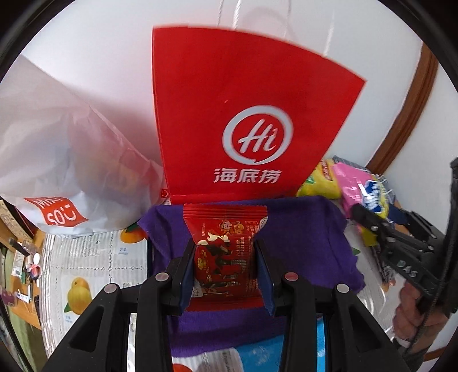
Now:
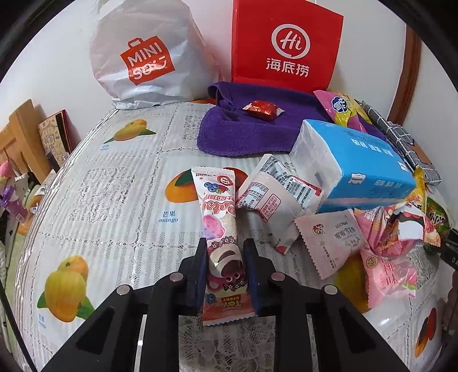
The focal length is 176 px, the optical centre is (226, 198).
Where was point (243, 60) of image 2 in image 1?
[178, 177]
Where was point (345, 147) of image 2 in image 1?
out of view
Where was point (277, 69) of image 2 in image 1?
[230, 180]
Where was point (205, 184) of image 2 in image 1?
out of view
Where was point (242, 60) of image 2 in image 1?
[176, 178]
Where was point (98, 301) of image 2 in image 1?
out of view
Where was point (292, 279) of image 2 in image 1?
on the gripper
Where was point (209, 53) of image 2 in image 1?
[127, 168]
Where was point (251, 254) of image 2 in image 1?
on the gripper
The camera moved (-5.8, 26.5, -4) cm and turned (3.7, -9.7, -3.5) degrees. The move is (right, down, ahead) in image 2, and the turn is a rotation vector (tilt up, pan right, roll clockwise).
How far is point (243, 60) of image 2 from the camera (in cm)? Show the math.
Same point in image 1: (178, 177)
Lens distortion: too large to triangulate
Depth by eye ≈ 27.3 cm
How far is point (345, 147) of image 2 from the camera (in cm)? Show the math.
Same point in image 1: out of view, so can't triangulate
Depth by eye ≈ 12.5 cm
